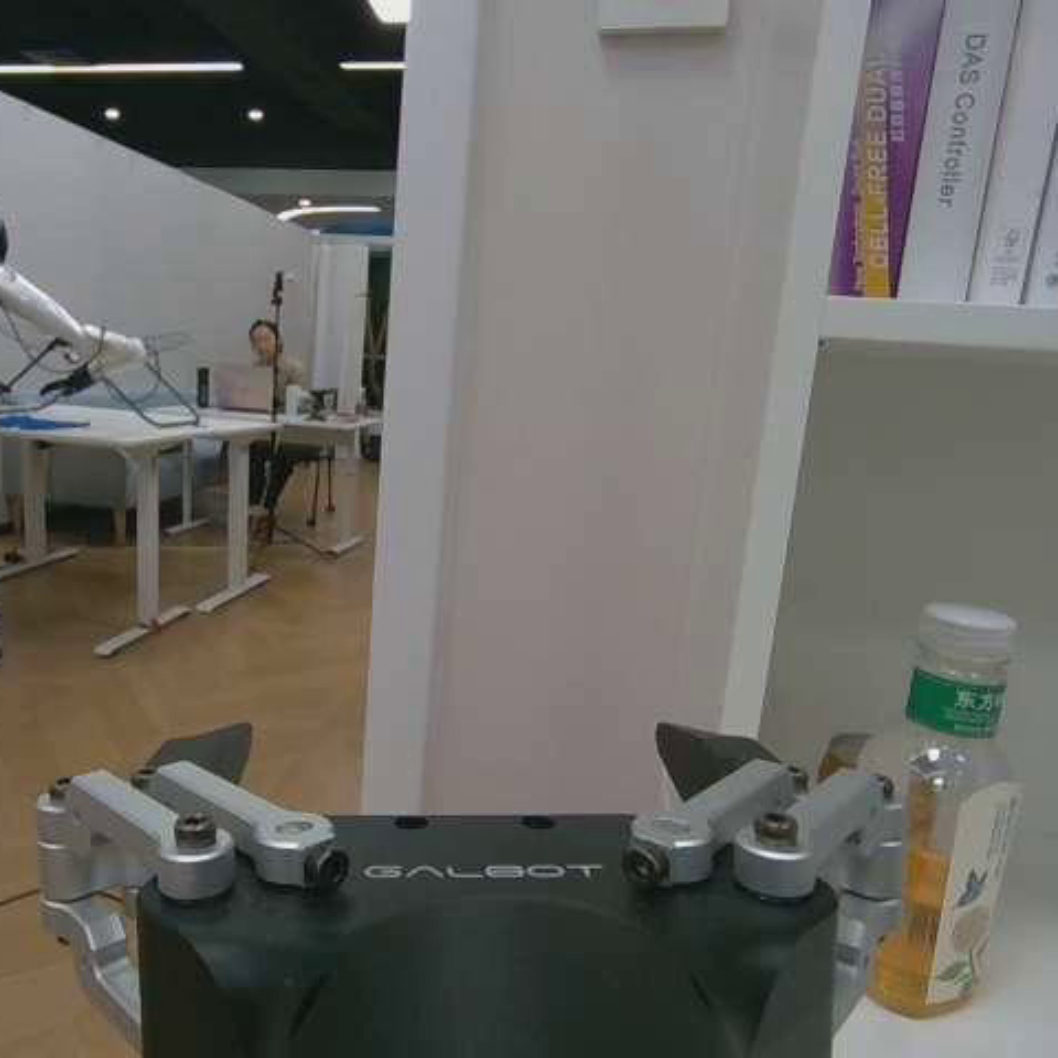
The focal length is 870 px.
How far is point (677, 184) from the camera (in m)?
0.606
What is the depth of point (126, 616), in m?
3.311
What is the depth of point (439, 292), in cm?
65.1
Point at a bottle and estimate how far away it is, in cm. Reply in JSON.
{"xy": [964, 792], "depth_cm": 40.5}
